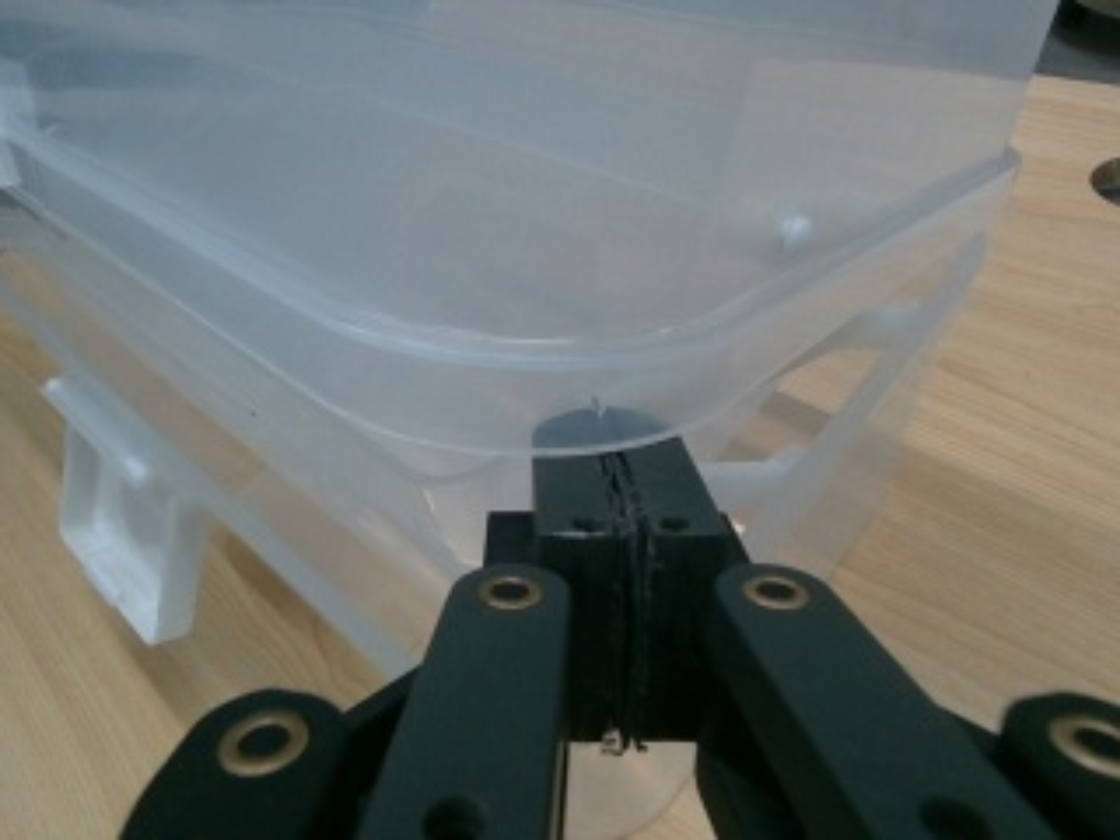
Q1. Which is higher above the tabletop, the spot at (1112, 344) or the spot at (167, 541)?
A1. the spot at (167, 541)

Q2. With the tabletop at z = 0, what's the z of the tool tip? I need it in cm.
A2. about 13.8 cm

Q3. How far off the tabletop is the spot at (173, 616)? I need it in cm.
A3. about 5.5 cm

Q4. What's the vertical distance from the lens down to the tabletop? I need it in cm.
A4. about 22.5 cm

